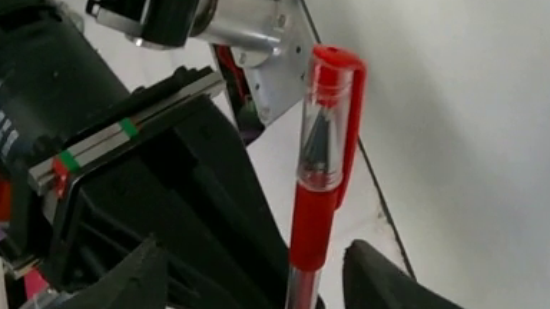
Please say if the red pen is on the left or right of the tool.
My answer: right.
The red clip at <328, 55> is on the left or the right of the end effector?
Going by the photo, right.
